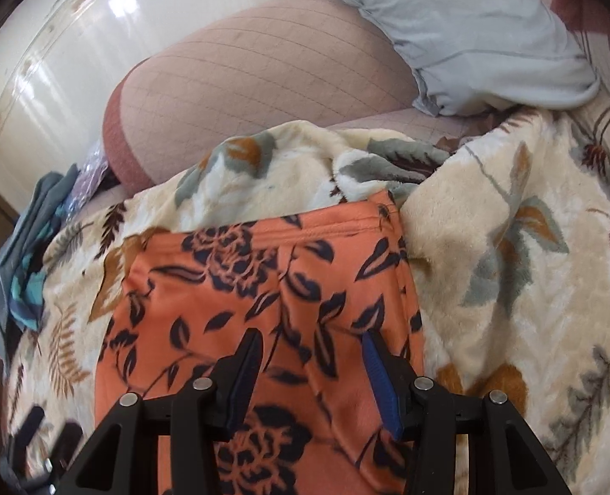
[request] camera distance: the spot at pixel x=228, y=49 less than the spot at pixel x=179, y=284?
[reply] No
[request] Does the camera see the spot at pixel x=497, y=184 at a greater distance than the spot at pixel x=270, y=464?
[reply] Yes
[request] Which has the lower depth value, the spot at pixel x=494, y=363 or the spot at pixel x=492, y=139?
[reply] The spot at pixel x=494, y=363
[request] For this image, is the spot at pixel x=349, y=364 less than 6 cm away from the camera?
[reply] No
